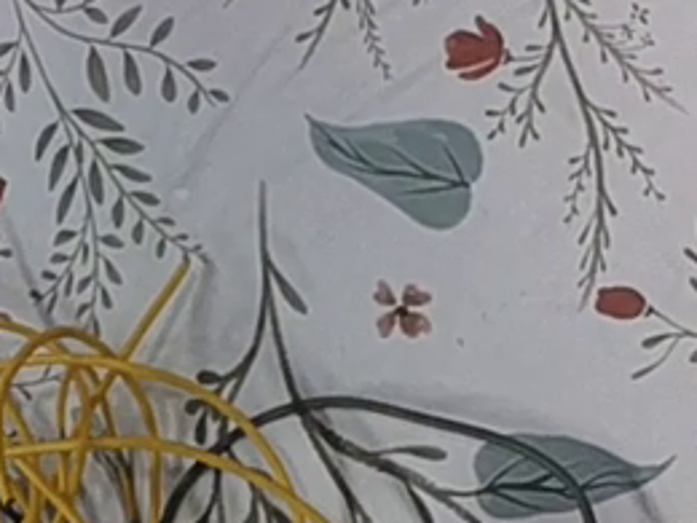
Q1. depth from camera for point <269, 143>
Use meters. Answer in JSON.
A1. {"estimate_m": 0.172}

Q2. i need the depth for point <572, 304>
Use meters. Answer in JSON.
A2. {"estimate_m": 0.152}

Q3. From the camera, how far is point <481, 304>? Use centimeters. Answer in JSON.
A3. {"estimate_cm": 15.6}

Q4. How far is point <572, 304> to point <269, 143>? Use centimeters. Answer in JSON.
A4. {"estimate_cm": 6.3}

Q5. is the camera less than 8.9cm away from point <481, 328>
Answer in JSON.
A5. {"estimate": false}

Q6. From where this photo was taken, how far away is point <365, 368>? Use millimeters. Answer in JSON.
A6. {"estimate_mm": 159}

